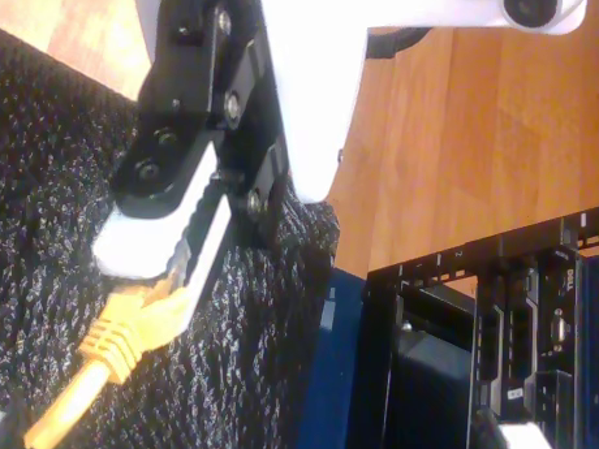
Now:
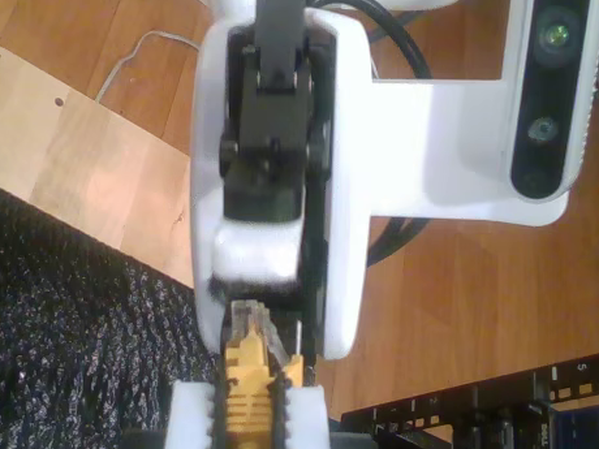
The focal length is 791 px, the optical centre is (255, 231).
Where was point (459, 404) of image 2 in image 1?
[484, 256]
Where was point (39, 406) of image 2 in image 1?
[62, 251]
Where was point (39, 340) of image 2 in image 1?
[58, 187]
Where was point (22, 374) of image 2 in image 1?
[43, 220]
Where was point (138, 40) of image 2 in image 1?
out of view
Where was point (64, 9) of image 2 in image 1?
out of view
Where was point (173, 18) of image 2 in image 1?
out of view
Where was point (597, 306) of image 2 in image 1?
out of view
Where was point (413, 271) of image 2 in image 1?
[451, 149]
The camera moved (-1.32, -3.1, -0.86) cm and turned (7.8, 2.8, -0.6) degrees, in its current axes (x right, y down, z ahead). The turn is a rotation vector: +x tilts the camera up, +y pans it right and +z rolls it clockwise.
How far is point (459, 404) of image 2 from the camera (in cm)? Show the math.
Match in image 1: (484, 256)
Lens distortion: small
Without the rotation = (484, 256) rotated by (-7.8, -2.8, 0.6) degrees = (445, 366)
Disparity in y = 366 - 404 = -38 px
Pixels from centre = 366 - 231 = 135 px
Depth = (focal length * move down - pixels from centre * move ahead) / disparity = (791 * (-3.1) - 135 * (-0.86)) / (-38) = (-2452.1 - (-116.1)) / (-38) = -2336 / (-38) = 61.5 cm
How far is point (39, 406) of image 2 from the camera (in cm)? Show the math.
Match in image 1: (62, 251)
Lens distortion: small
Without the rotation = (62, 251) rotated by (-7.8, -2.8, 0.6) degrees = (17, 359)
Disparity in y = 359 - 406 = -47 px
Pixels from centre = 359 - 231 = 128 px
Depth = (focal length * move down - pixels from centre * move ahead) / disparity = (791 * (-3.1) - 128 * (-0.86)) / (-47) = (-2452.1 - (-110.08)) / (-47) = -2342.02 / (-47) = 49.8 cm
